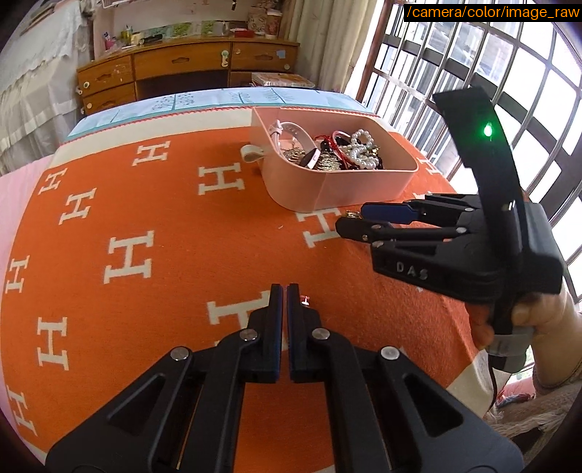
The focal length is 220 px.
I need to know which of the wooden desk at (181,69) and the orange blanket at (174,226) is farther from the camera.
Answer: The wooden desk is more distant.
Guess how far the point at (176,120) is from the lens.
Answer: I'd estimate 28.4 cm.
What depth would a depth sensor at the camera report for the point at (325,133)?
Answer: It's 28.4 cm away.
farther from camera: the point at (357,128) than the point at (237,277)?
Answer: Yep.
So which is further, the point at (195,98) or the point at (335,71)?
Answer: The point at (335,71) is the farther one.
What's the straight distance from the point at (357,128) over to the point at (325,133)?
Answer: Best guess: 5.2 cm.
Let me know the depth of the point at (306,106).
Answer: It's 37.5 cm away.
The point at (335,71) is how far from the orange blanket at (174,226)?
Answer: Somewhere around 82.4 cm.
